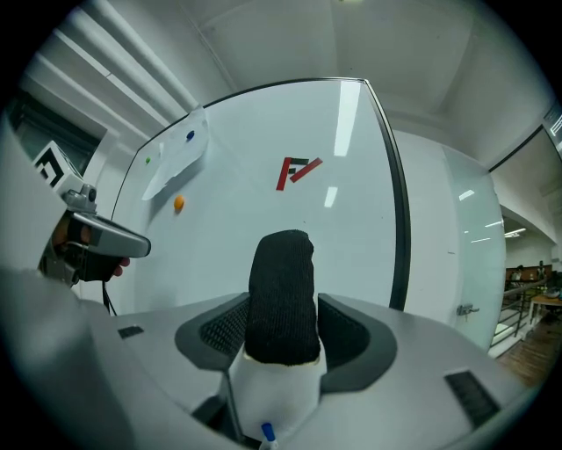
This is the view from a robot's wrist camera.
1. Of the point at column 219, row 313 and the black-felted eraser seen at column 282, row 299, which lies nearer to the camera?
the point at column 219, row 313
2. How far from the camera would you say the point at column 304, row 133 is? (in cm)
approximately 19.6 centimetres
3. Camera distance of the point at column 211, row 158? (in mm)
approximately 239 millimetres
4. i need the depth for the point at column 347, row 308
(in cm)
approximately 7.0 centimetres
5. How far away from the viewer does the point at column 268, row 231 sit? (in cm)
approximately 17.0 centimetres
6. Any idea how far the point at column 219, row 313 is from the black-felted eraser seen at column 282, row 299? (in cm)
approximately 4.7 centimetres
